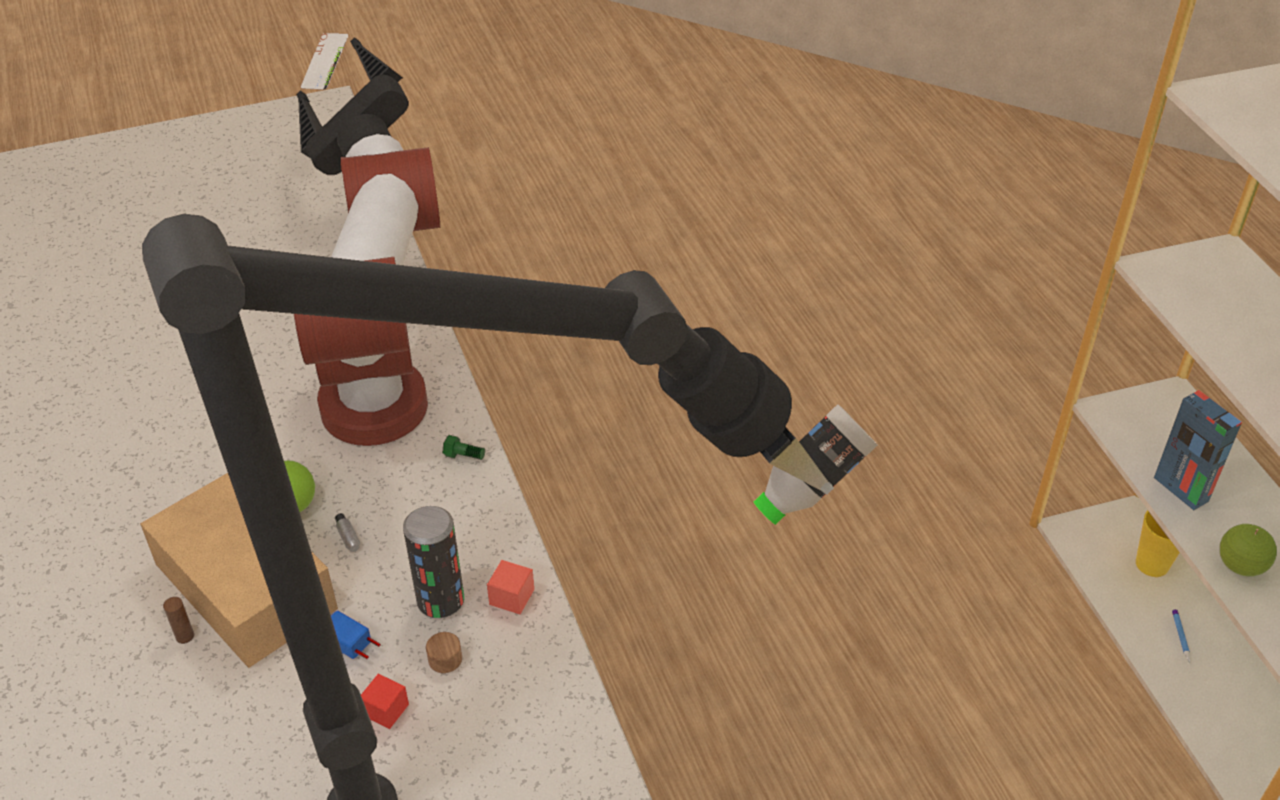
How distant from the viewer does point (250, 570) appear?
4.897ft

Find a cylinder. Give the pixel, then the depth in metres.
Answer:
[444, 652], 1.472 metres

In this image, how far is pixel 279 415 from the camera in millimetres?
1765

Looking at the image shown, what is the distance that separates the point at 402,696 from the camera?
1435 millimetres

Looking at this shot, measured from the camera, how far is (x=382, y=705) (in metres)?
1.42

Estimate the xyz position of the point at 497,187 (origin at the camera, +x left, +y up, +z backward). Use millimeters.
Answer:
(344, 513, -3377)

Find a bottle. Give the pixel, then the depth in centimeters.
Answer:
(830, 457), 127.3 centimeters

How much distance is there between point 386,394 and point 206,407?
767 mm

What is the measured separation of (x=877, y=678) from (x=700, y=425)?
1292 mm

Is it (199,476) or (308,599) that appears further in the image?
(199,476)

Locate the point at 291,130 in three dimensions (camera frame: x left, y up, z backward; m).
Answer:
(0.556, 0.430, -2.231)

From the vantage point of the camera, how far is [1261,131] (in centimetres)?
186.6

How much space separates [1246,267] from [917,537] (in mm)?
756

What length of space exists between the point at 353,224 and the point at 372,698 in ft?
1.79

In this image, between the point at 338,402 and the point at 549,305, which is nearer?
the point at 549,305

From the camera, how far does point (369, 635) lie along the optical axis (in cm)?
150.3

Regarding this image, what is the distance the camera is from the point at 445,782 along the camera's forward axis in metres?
1.39

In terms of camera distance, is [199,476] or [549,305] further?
[199,476]

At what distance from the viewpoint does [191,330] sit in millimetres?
873
